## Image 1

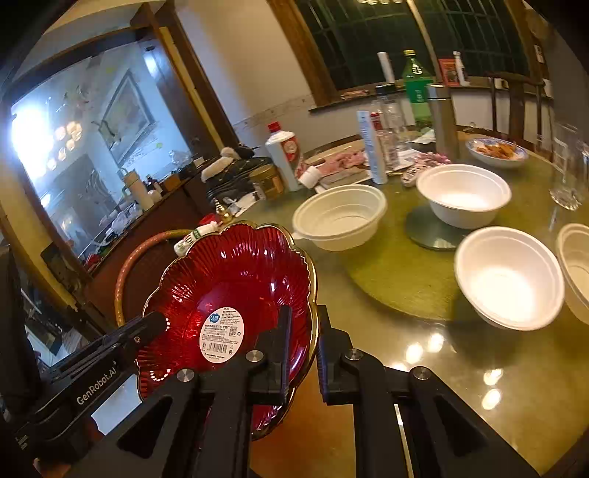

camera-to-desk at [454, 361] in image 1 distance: 178 mm
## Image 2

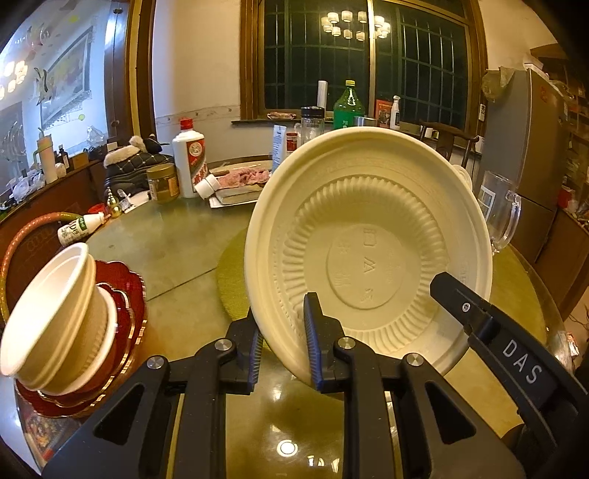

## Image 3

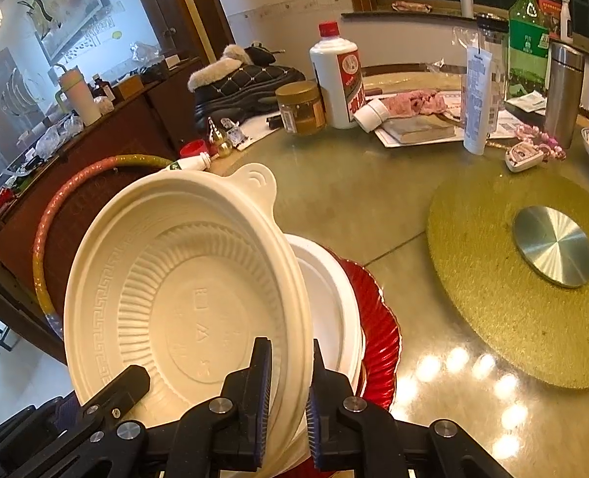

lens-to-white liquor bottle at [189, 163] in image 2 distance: 456 mm
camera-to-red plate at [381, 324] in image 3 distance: 190 mm
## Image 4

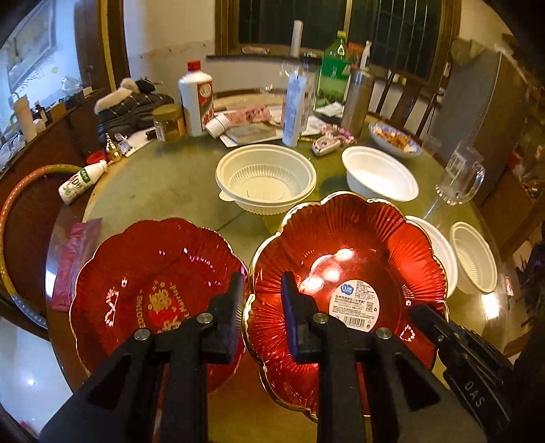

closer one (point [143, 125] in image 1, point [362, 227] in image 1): Point [362, 227] in image 1
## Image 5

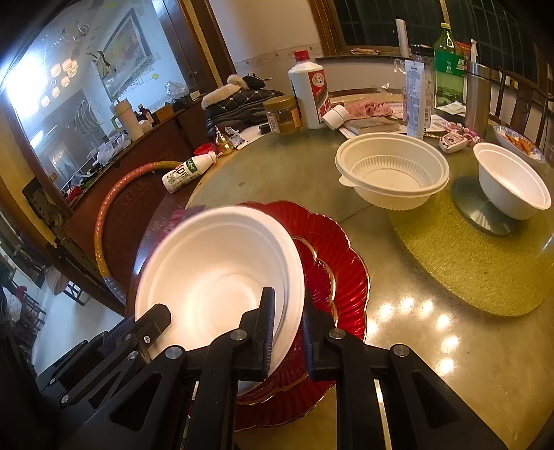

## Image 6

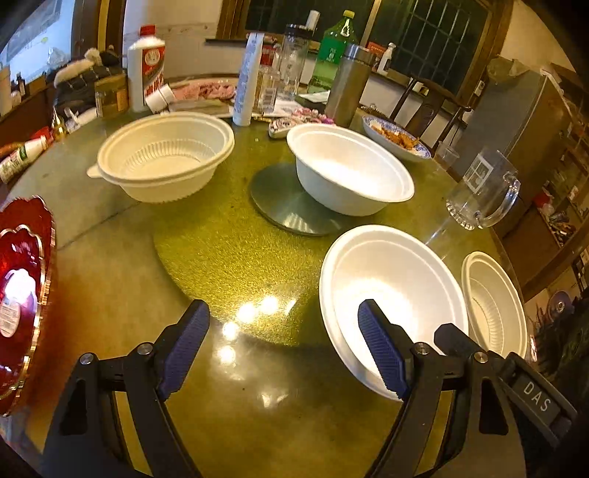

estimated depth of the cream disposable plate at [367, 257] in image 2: 145 mm
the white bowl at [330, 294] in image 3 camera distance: 139 mm
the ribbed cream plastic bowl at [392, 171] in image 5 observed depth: 272 mm
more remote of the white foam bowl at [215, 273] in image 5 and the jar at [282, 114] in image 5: The jar
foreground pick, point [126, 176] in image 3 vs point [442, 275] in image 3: Point [442, 275] in image 3
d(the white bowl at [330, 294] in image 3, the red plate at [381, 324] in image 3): 73 mm
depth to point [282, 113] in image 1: 1585 mm
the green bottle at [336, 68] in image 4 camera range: 535 mm
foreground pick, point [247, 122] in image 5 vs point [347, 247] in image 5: Point [347, 247] in image 5
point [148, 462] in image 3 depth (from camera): 57 mm
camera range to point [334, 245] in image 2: 145 mm
